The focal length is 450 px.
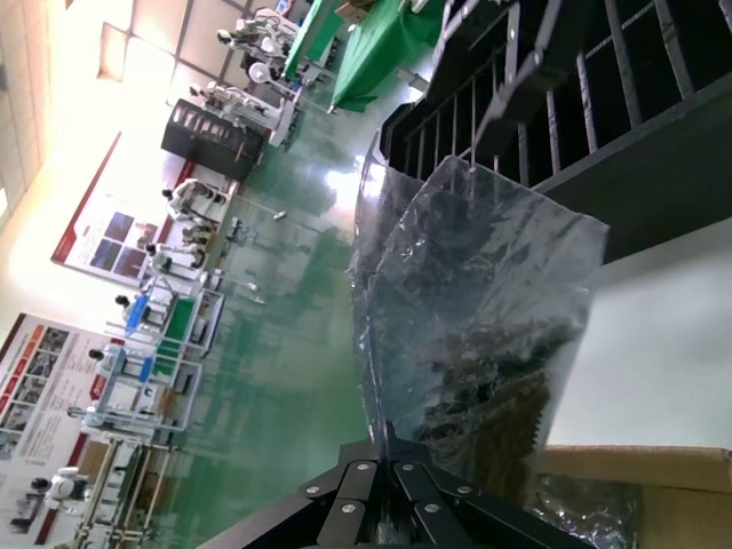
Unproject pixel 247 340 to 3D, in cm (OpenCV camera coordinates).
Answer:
(-123.7, 72.8, 481.4)

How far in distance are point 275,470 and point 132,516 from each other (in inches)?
130.75

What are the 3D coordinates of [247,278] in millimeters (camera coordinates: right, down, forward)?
(-1484, 79, 5778)

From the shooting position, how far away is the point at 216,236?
4.594 m

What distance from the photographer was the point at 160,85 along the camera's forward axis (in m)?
7.213

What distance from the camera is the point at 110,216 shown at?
682.6cm

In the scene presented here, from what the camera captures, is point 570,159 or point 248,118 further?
point 248,118

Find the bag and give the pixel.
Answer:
[475,332]

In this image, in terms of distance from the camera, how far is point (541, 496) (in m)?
0.423

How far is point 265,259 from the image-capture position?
5291mm

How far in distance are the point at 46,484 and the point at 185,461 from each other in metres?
1.977

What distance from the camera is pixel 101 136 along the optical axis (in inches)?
276.39

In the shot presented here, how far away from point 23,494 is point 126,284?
9.589ft

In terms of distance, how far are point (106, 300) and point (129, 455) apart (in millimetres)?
2344

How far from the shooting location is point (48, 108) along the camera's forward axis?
20.482ft

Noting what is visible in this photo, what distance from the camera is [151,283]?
6125 millimetres

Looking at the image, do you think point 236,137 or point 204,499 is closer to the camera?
point 204,499

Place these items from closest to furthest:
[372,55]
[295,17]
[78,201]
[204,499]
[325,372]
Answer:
1. [372,55]
2. [325,372]
3. [204,499]
4. [295,17]
5. [78,201]
